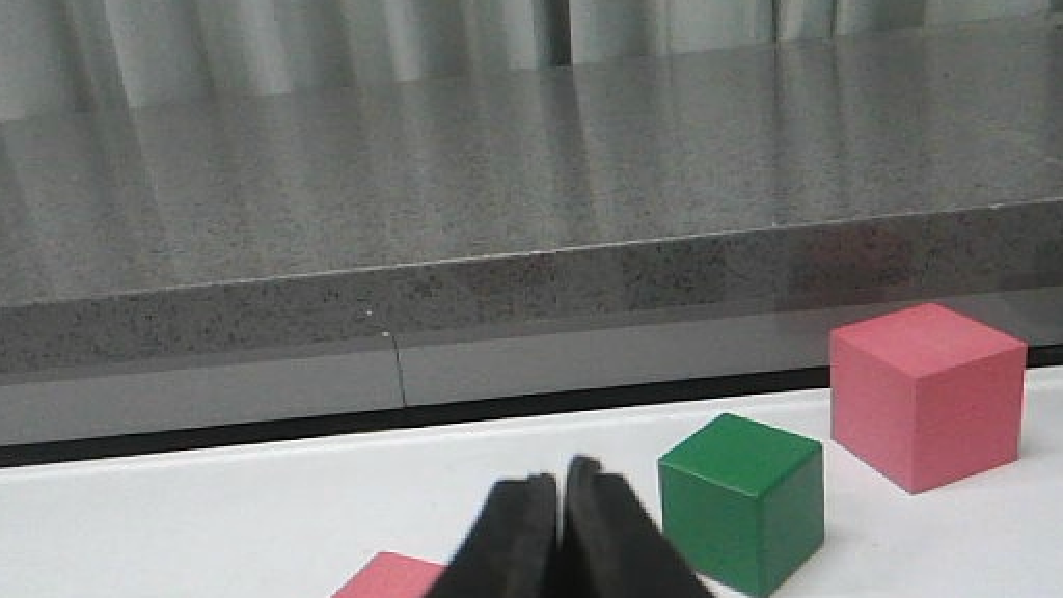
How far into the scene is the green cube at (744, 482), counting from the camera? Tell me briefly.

The range from the camera to the green cube at (744, 482) is 39.7 cm.

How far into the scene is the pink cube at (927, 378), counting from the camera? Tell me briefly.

The range from the camera to the pink cube at (927, 378) is 44.1 cm.

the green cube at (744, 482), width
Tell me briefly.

The width across the green cube at (744, 482) works out to 6.6 cm.

